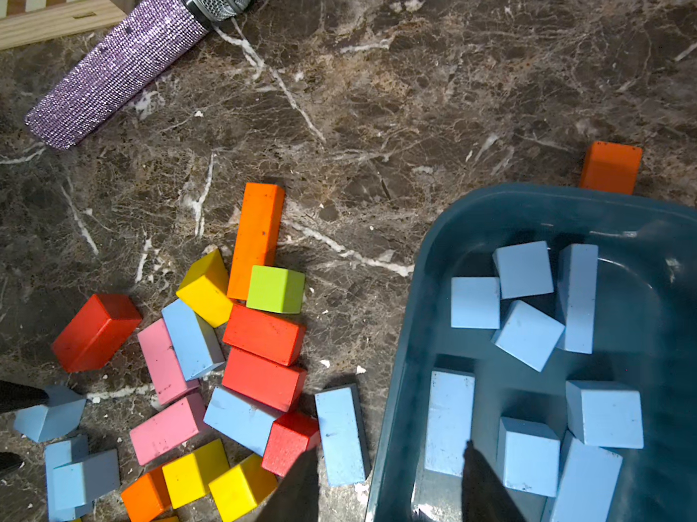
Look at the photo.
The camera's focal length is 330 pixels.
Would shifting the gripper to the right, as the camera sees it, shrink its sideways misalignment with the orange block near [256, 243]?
no
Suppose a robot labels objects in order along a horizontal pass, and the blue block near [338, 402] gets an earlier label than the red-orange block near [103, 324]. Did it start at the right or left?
right
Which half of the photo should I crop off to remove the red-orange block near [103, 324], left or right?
left
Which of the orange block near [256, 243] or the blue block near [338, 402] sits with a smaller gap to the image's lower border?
the blue block
